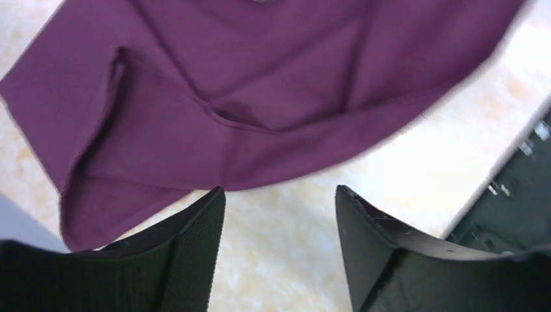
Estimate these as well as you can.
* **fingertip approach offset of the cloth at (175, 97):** 7 inches.
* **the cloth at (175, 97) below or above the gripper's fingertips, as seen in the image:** Above.
